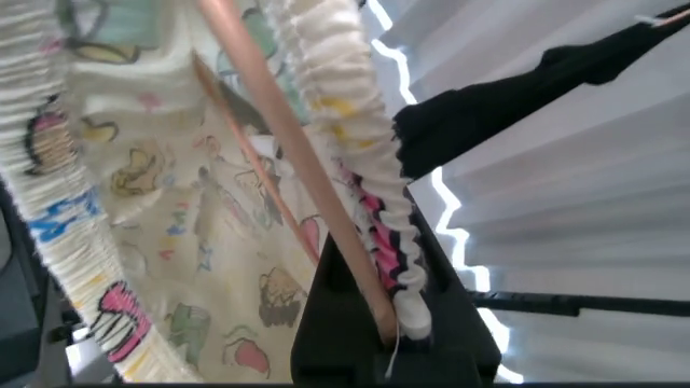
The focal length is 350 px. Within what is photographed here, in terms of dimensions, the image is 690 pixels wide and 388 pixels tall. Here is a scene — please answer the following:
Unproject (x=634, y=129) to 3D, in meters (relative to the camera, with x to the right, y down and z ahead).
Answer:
(0.774, -0.166, 0.899)

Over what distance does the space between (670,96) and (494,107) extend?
2.122 feet

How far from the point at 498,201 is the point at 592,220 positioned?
31.0cm

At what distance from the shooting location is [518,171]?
1.212 meters

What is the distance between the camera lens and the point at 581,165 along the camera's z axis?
3.377ft

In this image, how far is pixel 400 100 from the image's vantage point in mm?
1468

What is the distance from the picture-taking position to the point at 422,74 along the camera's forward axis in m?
1.443

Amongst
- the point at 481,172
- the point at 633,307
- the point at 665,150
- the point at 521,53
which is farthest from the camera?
the point at 481,172

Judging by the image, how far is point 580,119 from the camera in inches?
39.64

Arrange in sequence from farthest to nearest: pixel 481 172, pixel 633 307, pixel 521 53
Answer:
1. pixel 481 172
2. pixel 521 53
3. pixel 633 307

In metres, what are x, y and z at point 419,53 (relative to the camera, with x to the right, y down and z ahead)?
(0.328, -0.580, 1.435)

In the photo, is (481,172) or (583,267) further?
(481,172)

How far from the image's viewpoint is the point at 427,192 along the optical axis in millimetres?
1457

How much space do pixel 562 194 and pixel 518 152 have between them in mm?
201

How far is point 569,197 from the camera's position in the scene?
108.2 centimetres

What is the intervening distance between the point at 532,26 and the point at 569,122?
1.026 feet

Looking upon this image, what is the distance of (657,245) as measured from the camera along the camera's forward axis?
3.035 feet

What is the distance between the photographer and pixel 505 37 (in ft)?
3.680

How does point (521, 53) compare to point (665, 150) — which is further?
point (521, 53)

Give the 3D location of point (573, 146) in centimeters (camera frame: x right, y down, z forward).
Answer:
(70.3, -14.2, 103.8)

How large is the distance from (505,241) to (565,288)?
0.247 m

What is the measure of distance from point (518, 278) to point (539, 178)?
1.381 ft
